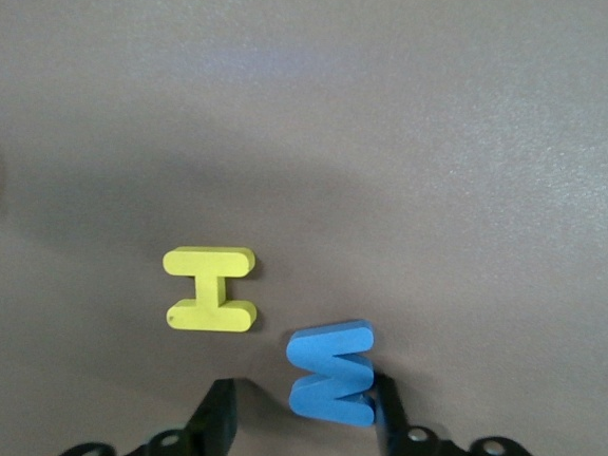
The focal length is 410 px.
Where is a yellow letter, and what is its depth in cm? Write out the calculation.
Location: (208, 311)
Edge pixels: (210, 247), (210, 329)
Span in the image = 329 - 247 = 82 px
Real span ≈ 3.0 cm
Distance from the camera = focal length × real span / span in the image = 410 × 3.0 / 82 = 15.0 cm
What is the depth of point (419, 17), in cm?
13.3
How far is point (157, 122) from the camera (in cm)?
14.6
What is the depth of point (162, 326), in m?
0.16
